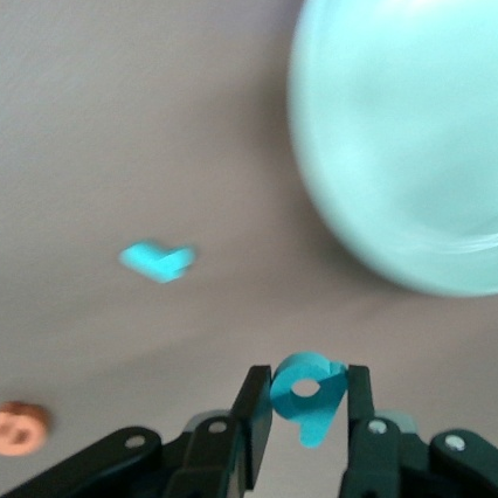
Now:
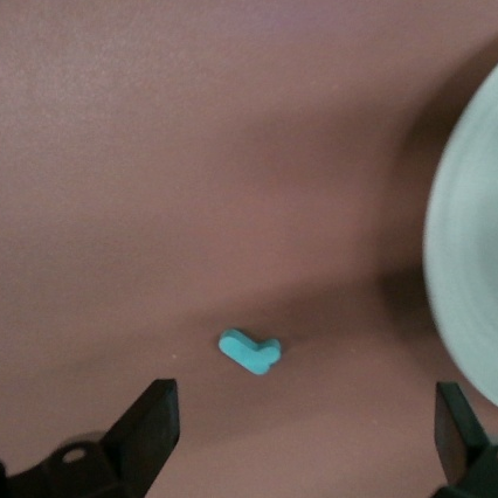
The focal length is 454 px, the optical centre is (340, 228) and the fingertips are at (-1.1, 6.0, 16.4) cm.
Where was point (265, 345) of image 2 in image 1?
[177, 249]
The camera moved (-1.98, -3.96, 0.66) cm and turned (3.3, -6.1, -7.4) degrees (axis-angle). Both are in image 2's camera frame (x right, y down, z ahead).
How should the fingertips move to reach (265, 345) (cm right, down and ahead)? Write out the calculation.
Same point in image 1: (177, 249)
Lens distortion: small
Without the rotation = (177, 249) rotated by (-3.3, 6.1, 7.4) degrees = (226, 257)
Disparity in y = 257 - 345 = -88 px
Pixels from centre = 257 - 228 = 29 px
Depth = (focal length · move down - pixels from centre · move ahead) / disparity = (454 · (-3.96) - 29 · 0.66) / (-88) = (-1797.84 - 19.14) / (-88) = -1816.98 / (-88) = 20.6 cm
Right of the camera = (x - centre x) · depth / focal length = (265 - 340) · 20.6 / 454 = -3.4 cm
Down from the camera = (y - centre y) · depth / focal length = (345 - 228) · 20.6 / 454 = 5.3 cm
Offset = (right, down, depth) - fingertips = (-3.4, 5.3, 20.6) - (-1.1, 6.0, 16.4) = (-2.3, -0.7, 4.2) cm
Would closing now pinch that exact spot? no
